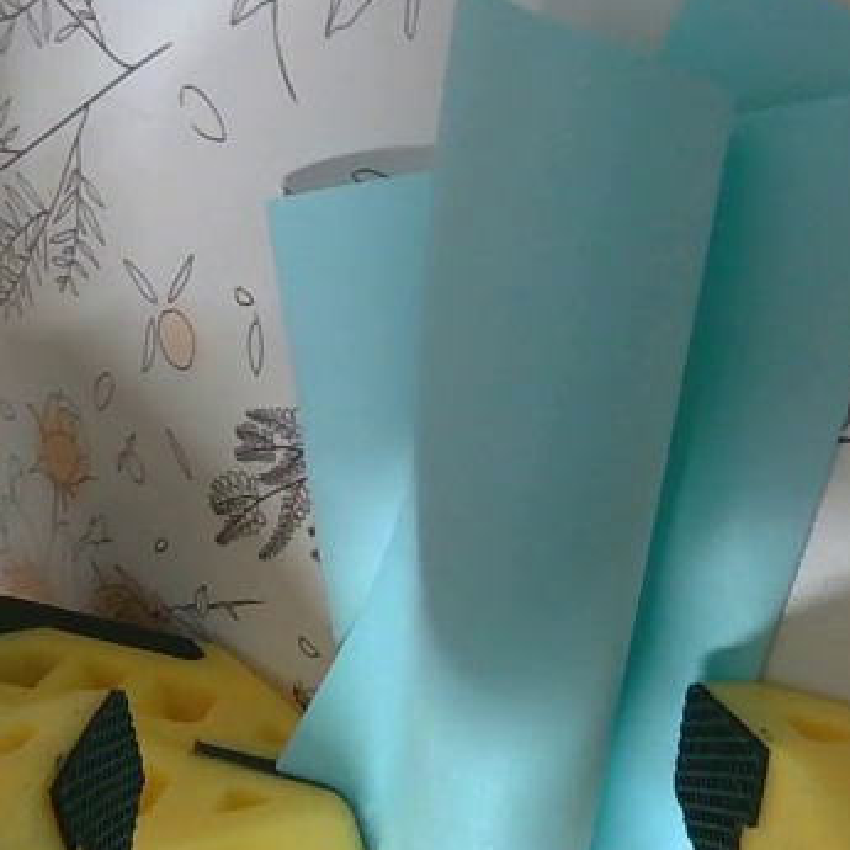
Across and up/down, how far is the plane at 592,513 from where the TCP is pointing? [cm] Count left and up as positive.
[-1.5, 2.5]

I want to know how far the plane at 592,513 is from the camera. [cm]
8.3

